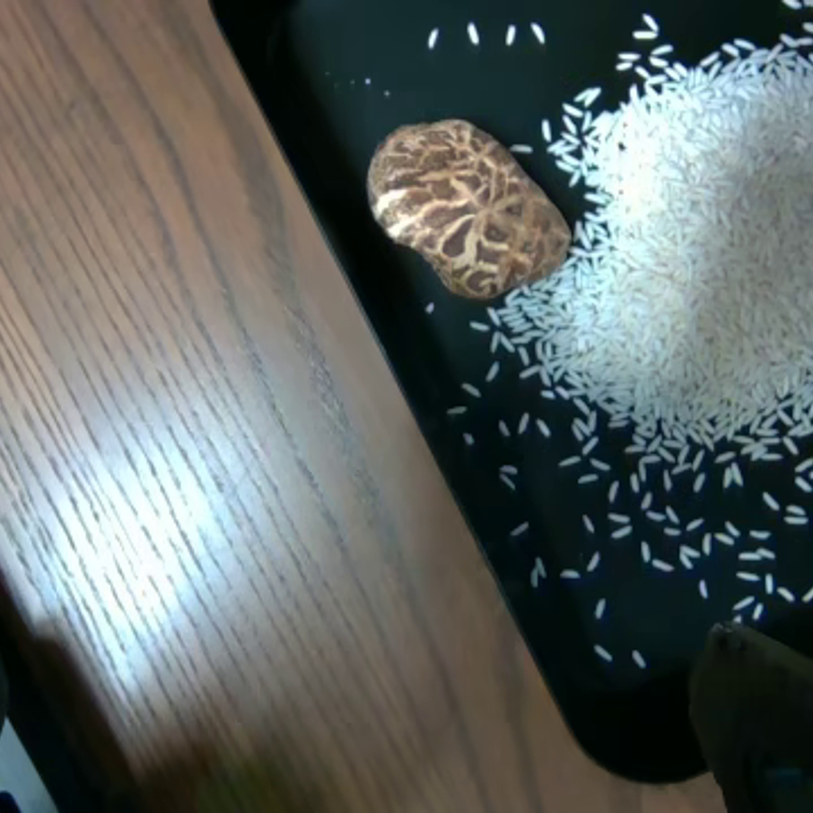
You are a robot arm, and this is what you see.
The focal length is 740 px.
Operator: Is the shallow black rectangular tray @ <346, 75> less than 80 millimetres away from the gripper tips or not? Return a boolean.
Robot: false
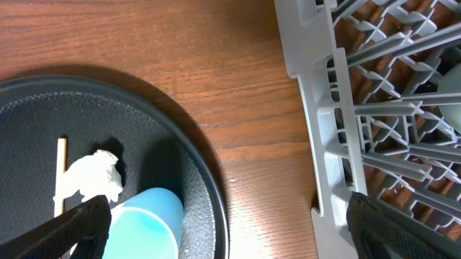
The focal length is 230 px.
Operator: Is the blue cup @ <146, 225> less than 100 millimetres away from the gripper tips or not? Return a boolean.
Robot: false
